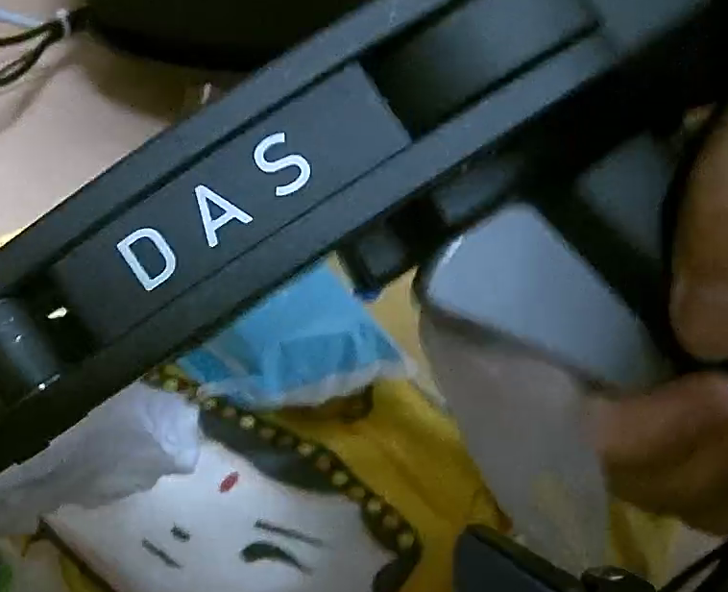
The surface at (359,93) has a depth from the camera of 7.3 cm.
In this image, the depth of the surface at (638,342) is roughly 12.0 cm.
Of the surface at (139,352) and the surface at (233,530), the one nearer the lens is the surface at (139,352).
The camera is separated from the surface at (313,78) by 7.2 cm.
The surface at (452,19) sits 7.3 cm from the camera.
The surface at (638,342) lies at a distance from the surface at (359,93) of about 7.3 cm.
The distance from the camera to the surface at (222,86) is 38.8 cm.
